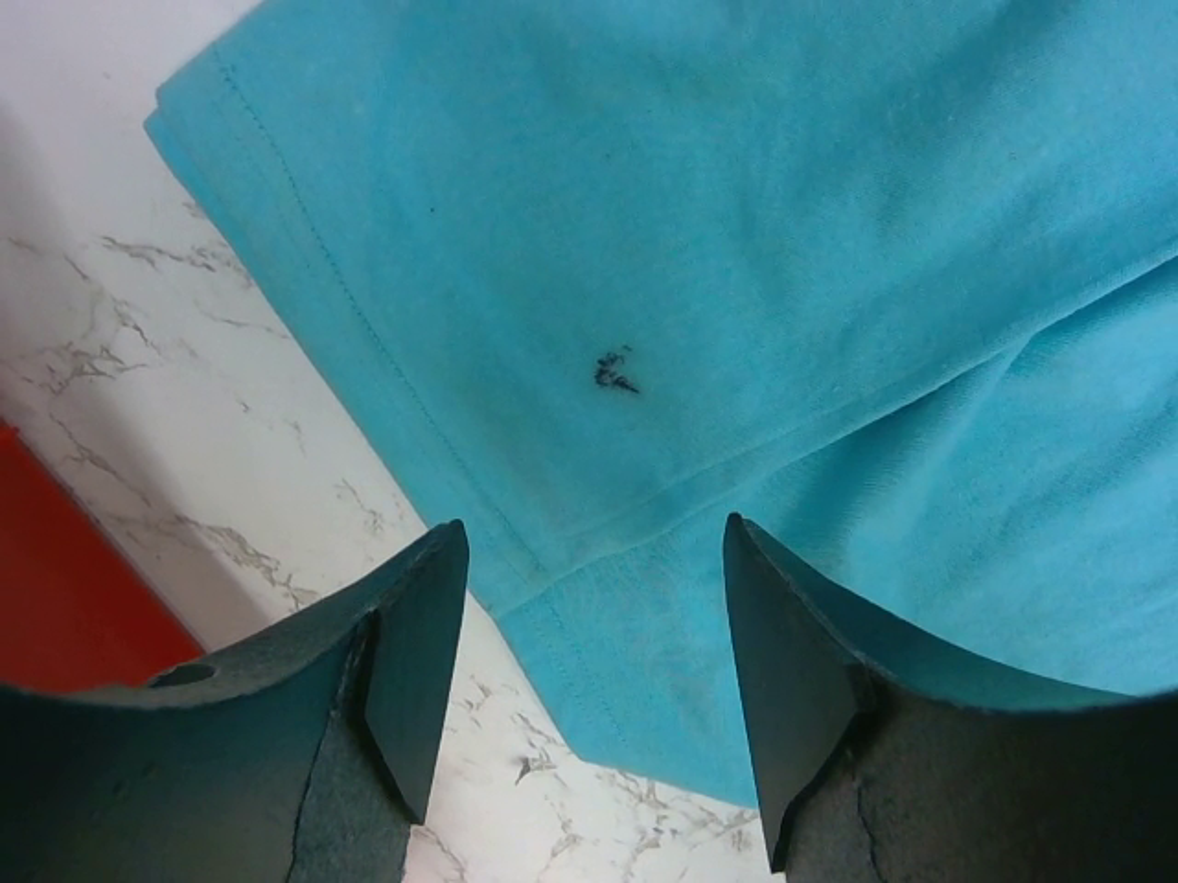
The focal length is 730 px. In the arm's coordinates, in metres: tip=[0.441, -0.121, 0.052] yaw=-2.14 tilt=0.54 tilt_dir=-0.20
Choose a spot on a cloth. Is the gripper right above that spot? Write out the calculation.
Cloth: pixel (635, 267)
Going straight down, the gripper lands at: (623, 466)
Offset right in the image ≈ 0.003 m
Offset up in the image ≈ 0.049 m
Image right, in the arm's axes = (cos(yaw), sin(yaw)) = (cos(-2.14), sin(-2.14)) = (-0.539, -0.842)
Image up, in the arm's axes = (-sin(yaw), cos(yaw)) = (0.842, -0.539)
Move = offset right × image right + offset up × image up = 0.003 × (-0.539, -0.842) + 0.049 × (0.842, -0.539) = (0.040, -0.029) m
Target = tip + move = (0.441, -0.121) + (0.040, -0.029) = (0.481, -0.150) m
Length of the move = √(0.040² + (-0.029)²) = 0.049 m
Lined up (within 0.02 m)? 0.049 ≥ 0.02, so no
